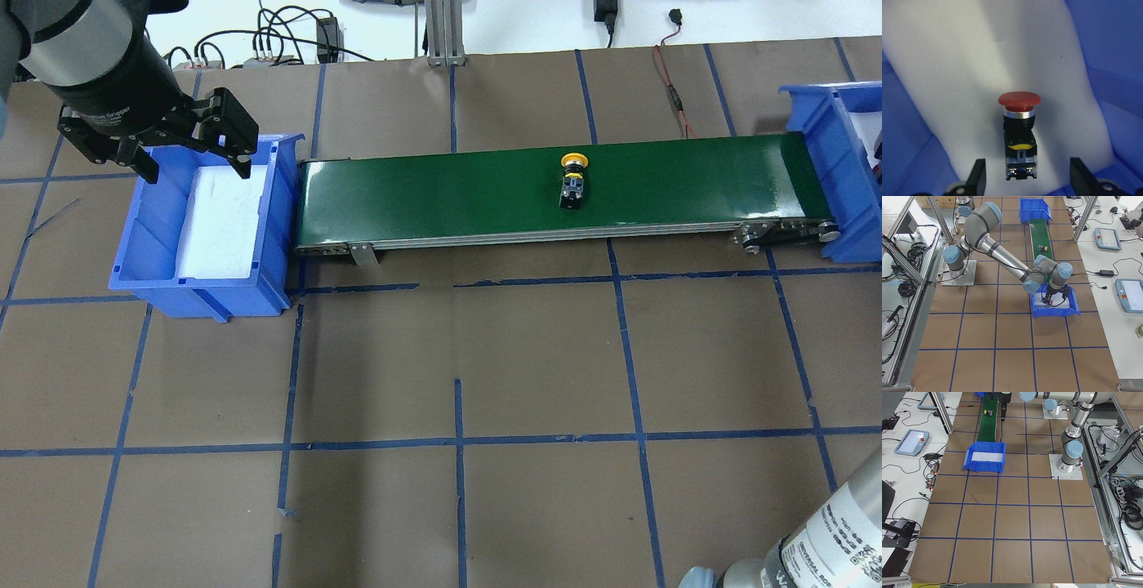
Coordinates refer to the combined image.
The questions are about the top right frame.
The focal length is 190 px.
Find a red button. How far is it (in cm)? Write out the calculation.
Pixel: (1019, 122)
Edges: (1019, 92), (1019, 179)
Size in the image = 179 - 92 = 87 px
Actual size: about 8.3 cm
Distance from the camera = focal length * actual size / size in the image = 190 * 8.3 / 87 = 18.1 cm
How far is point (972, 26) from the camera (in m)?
0.176
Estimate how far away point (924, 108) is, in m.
0.191
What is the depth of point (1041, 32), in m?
0.181
